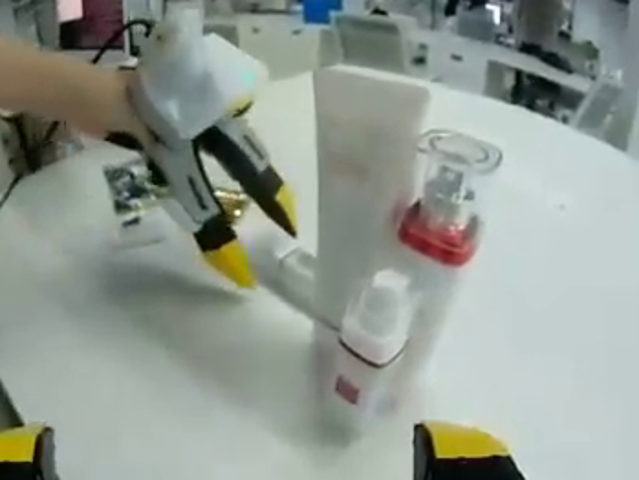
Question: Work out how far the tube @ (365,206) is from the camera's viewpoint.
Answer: 20 cm

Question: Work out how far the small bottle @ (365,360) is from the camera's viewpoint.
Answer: 17 cm

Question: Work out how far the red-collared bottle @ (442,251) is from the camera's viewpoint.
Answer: 17 cm

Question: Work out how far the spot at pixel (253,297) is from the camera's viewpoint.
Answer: 32 cm

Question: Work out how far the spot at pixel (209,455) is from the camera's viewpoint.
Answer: 20 cm

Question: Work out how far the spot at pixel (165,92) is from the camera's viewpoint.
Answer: 22 cm

